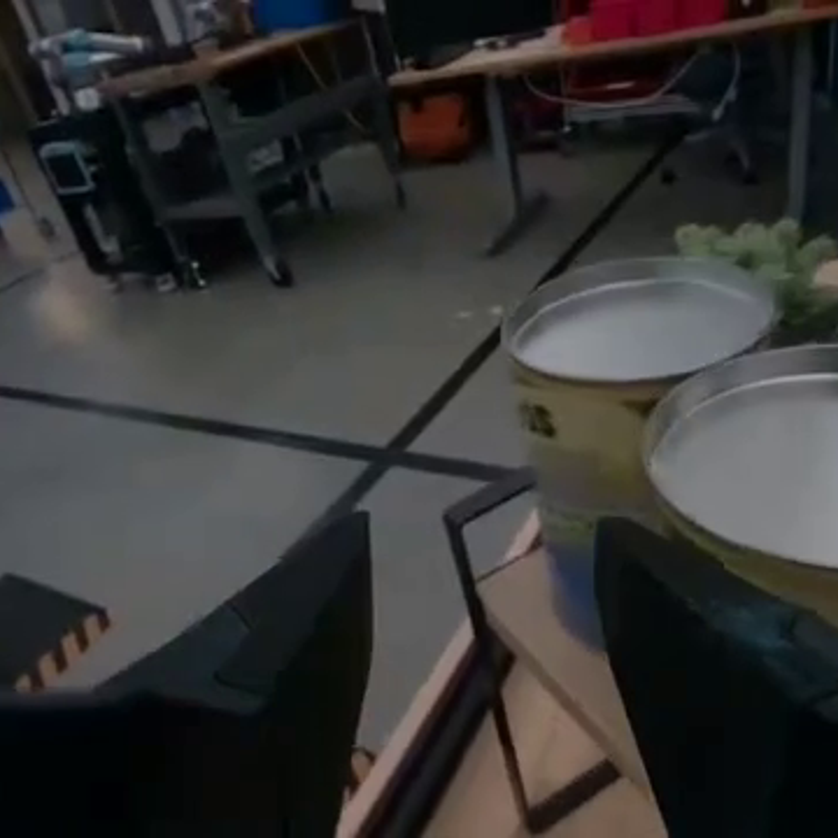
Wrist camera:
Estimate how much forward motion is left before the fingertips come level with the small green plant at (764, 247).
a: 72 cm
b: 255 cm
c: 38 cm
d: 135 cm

c

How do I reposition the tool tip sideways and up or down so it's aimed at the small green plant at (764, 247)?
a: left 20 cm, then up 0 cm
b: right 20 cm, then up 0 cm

b

